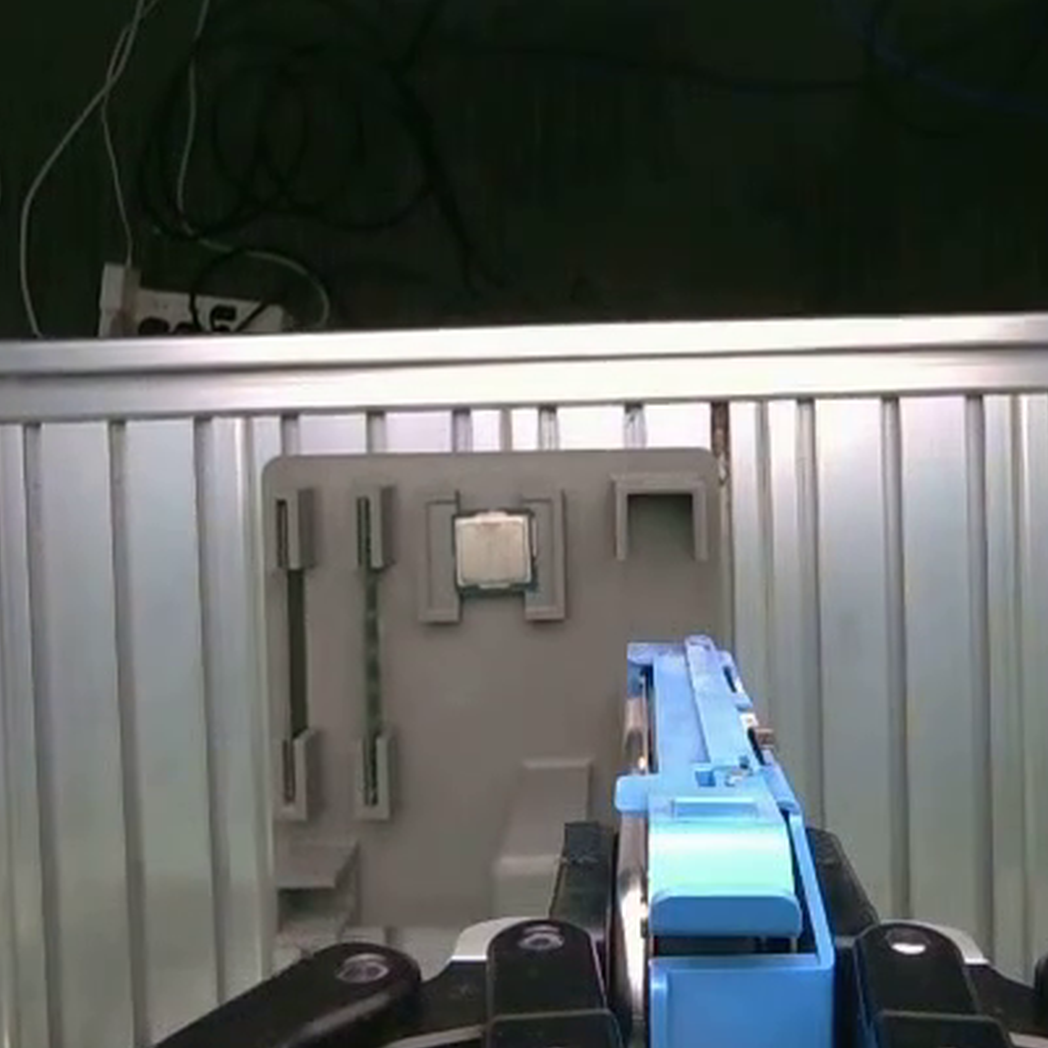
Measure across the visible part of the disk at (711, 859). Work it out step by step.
Actual size: about 2.6 cm
Opposite edges: (618, 859), (814, 859)
Apparent size = 814 - 618 = 196 px
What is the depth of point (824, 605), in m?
0.483
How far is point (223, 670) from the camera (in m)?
0.478
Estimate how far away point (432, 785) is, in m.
0.474
